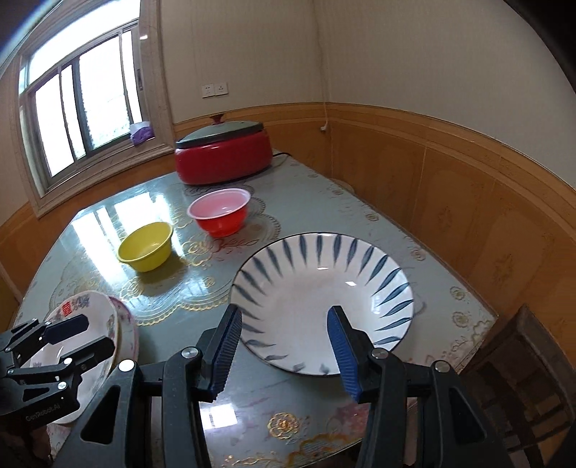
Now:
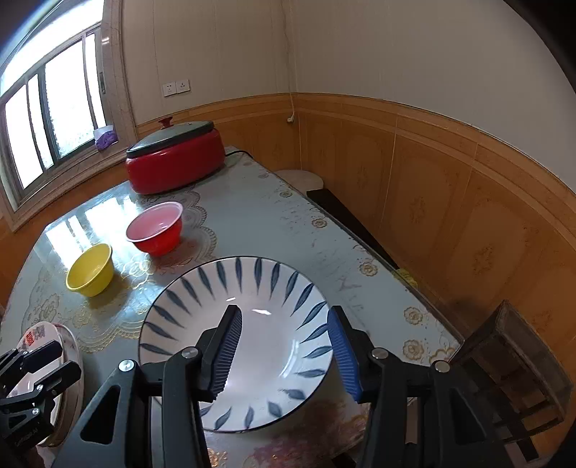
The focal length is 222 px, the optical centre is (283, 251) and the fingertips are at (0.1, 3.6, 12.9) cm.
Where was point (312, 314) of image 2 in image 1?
[387, 280]
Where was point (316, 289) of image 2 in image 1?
[390, 259]
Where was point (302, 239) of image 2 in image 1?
[360, 229]
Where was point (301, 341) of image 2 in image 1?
[378, 304]
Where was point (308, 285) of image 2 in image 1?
[383, 256]
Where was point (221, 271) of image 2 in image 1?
[303, 244]
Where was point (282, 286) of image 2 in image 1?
[358, 259]
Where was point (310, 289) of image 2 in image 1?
[385, 260]
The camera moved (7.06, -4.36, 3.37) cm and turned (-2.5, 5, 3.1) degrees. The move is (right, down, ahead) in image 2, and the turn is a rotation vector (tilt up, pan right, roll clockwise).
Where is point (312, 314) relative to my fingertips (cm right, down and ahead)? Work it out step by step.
Match in image 1: (387, 280)
Lens distortion: too large to triangulate
Estimated depth ≈ 20.4 cm
Right of the camera ≈ 2.7 cm
Down from the camera ≈ 6.0 cm
Offset = (right, down, depth) - fingertips = (2.7, 6.0, 20.4) - (0.1, 3.6, 12.9) = (2.6, 2.4, 7.5) cm
Would closing now pinch that exact spot? no
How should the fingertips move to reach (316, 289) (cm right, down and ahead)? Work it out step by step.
Match in image 1: (390, 259)
Lens distortion: too large to triangulate
Estimated depth ≈ 20.6 cm
Right of the camera ≈ 3.1 cm
Down from the camera ≈ 3.7 cm
Offset = (right, down, depth) - fingertips = (3.1, 3.7, 20.6) - (0.1, 3.6, 12.9) = (3.0, 0.1, 7.7) cm
Would closing now pinch that exact spot? no
